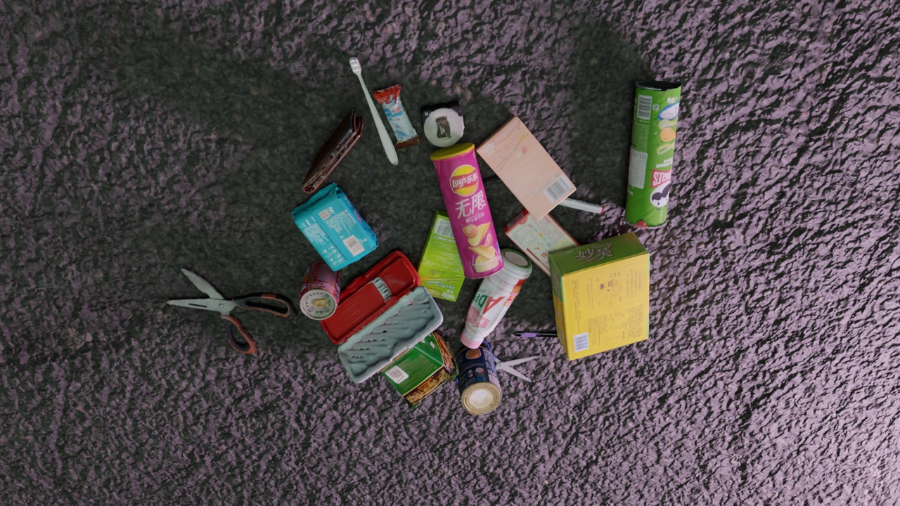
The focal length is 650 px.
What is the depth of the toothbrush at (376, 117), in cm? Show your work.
Opposite edges: (351, 57), (396, 165)
Real span across the view ≈ 18.0 cm
Span in pixels = √((396 − 351)² + (165 − 57)²) = 117 px
Distance from the camera = focal length × real span / span in pixels = 650 × 18.0 / 117 = 100.0 cm
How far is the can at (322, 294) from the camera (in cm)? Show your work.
Opposite edges: (319, 261), (319, 320)
Real span across the view ≈ 10.1 cm
Span in pixels = 320 − 261 = 59 px
Distance from the camera = focal length × real span / span in pixels = 650 × 10.1 / 59 = 111.3 cm
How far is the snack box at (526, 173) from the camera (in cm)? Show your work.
Opposite edges: (495, 132), (558, 205)
Real span across the view ≈ 15.5 cm
Span in pixels = √((558 − 495)² + (205 − 132)²) = 96 px
Distance from the camera = focal length × real span / span in pixels = 650 × 15.5 / 96 = 104.9 cm
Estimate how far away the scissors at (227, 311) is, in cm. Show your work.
Opposite edges: (183, 273), (292, 303)
Real span across the view ≈ 20.0 cm
Span in pixels = √((292 − 183)² + (303 − 273)²) = 113 px
Distance from the camera = focal length × real span / span in pixels = 650 × 20.0 / 113 = 115.0 cm
